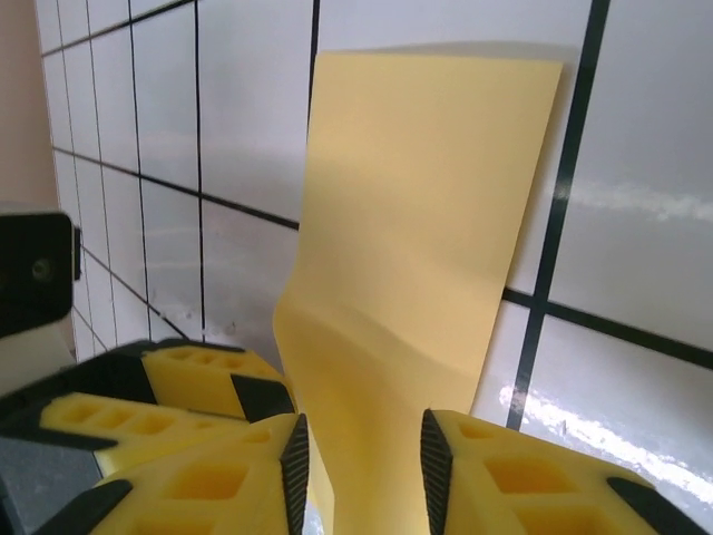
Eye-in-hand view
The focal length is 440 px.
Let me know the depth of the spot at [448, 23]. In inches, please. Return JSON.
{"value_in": 4.8}
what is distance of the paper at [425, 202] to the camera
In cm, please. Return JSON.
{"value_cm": 13.6}
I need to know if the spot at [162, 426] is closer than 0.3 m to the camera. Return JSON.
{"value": true}
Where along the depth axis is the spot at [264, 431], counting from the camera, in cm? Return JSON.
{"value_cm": 8.0}
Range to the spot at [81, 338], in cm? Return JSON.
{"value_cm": 56.9}
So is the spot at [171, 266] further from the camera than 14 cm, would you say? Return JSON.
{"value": true}
